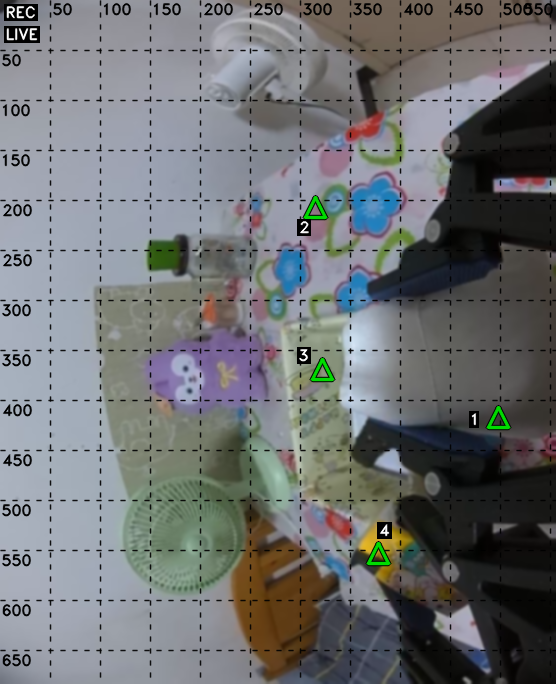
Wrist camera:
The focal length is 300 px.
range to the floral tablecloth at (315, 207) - 0.39 m
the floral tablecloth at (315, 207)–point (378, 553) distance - 0.40 m
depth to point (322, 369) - 0.34 m
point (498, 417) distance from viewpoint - 0.07 m
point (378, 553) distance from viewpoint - 0.12 m
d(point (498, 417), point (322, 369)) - 0.27 m
